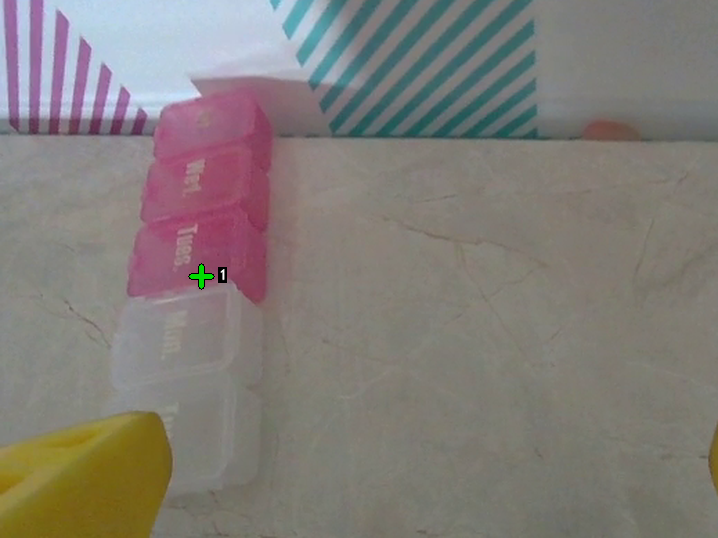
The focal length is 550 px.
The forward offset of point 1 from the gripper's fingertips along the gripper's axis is 3.2 in.
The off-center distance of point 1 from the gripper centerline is 2.9 in to the left.
